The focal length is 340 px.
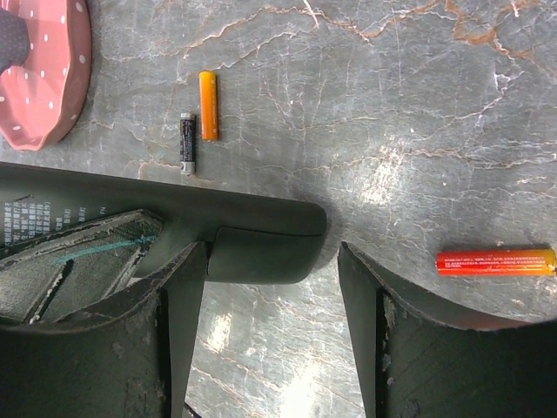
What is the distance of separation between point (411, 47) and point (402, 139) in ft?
0.138

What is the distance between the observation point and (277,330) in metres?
0.217

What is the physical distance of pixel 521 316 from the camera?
14.4 cm

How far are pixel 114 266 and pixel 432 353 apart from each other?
0.121 m

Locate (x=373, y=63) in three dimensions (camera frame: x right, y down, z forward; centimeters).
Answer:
(4.8, -7.2, 16.7)

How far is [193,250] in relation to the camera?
0.134m

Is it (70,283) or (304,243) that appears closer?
(70,283)

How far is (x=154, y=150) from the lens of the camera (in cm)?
26.3

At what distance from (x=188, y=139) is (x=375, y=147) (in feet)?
0.415

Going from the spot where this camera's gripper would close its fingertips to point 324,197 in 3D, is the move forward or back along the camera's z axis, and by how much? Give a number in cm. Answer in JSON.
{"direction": "forward", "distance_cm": 4.0}

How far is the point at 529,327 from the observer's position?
0.135 feet

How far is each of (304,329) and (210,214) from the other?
0.100 meters

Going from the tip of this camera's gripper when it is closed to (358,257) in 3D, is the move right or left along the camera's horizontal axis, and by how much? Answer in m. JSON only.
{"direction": "right", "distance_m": 0.032}

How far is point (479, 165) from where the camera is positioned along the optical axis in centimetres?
14.7

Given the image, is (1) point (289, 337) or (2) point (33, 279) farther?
(1) point (289, 337)

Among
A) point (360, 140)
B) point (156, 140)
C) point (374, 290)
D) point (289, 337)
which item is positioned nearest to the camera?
point (374, 290)

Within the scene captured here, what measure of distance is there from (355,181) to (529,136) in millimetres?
76

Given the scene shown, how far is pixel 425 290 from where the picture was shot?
0.094 meters

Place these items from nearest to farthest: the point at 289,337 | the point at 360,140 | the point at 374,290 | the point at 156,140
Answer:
the point at 374,290 → the point at 360,140 → the point at 289,337 → the point at 156,140

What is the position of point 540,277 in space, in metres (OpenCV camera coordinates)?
(0.109, 0.028, 0.139)

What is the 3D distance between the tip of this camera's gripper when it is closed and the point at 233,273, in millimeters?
26

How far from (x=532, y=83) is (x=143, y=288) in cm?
16.2

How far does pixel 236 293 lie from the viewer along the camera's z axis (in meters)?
0.233

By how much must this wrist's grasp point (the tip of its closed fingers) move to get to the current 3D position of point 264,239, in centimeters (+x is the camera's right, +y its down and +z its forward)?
(-0.4, -0.4, 1.2)

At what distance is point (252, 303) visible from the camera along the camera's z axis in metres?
0.225

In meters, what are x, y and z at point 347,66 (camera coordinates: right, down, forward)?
(0.036, -0.073, 0.174)

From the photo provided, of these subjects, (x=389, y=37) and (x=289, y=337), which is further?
(x=289, y=337)
